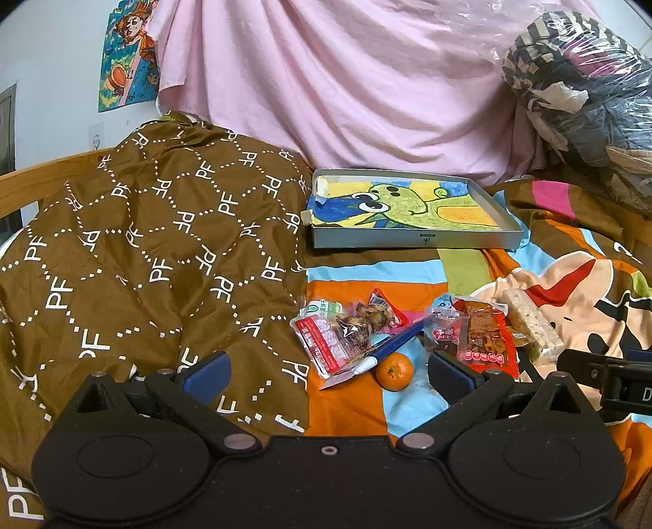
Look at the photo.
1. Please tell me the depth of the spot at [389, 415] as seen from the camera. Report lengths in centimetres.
Somewhere near 25.2 cm.
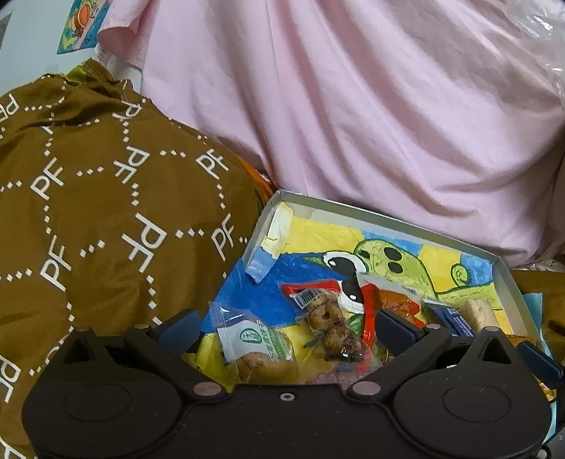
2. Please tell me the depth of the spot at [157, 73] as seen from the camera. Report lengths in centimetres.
Somewhere near 30.2 cm.
